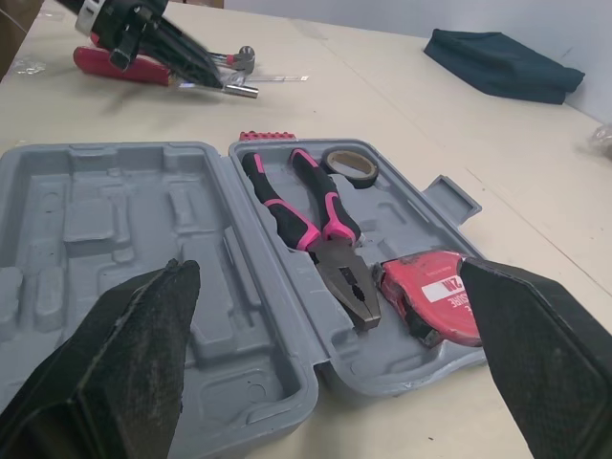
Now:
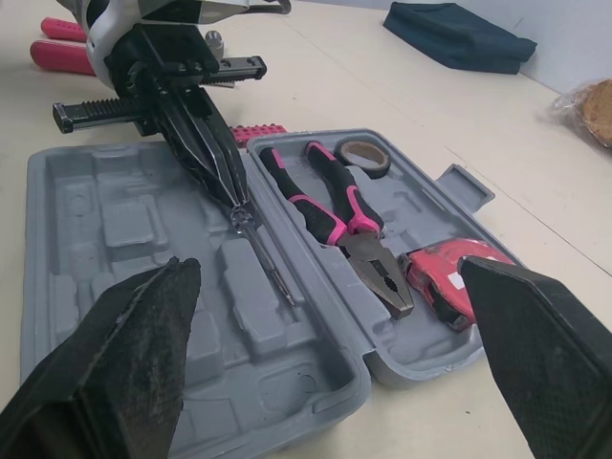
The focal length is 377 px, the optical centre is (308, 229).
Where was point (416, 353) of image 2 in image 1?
[380, 367]
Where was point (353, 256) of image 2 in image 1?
[322, 263]
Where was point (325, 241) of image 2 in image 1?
[295, 246]
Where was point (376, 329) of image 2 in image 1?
[336, 339]
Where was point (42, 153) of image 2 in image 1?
[18, 150]
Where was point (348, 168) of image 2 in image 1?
[331, 176]
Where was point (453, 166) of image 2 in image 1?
[441, 178]
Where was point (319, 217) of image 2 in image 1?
[292, 222]
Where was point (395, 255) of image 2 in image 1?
[368, 264]
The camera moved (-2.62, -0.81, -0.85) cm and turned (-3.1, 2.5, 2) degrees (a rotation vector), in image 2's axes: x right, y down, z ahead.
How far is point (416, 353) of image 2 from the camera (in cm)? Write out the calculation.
In image 1: (380, 367)
Lens distortion: small
Without the rotation = (380, 367) rotated by (3.1, -2.5, -2) degrees = (366, 341)
Shift in x = 366 - 416 = -50 px
Pixels from centre = 366 - 308 = 58 px
Depth = (focal length * move right - pixels from centre * move ahead) / shift = (377 * (-2.62) - 58 * (-0.85)) / (-50) = (-987.74 - (-49.3)) / (-50) = -938.44 / (-50) = 18.8 cm
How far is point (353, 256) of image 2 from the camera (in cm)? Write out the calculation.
In image 1: (322, 263)
Lens distortion: small
Without the rotation = (322, 263) rotated by (3.1, -2.5, -2) degrees = (306, 242)
Shift in x = 306 - 353 = -47 px
Pixels from centre = 306 - 308 = -2 px
Depth = (focal length * move right - pixels from centre * move ahead) / shift = (377 * (-2.62) - (-2) * (-0.85)) / (-47) = (-987.74 - 1.7) / (-47) = -989.44 / (-47) = 21.1 cm
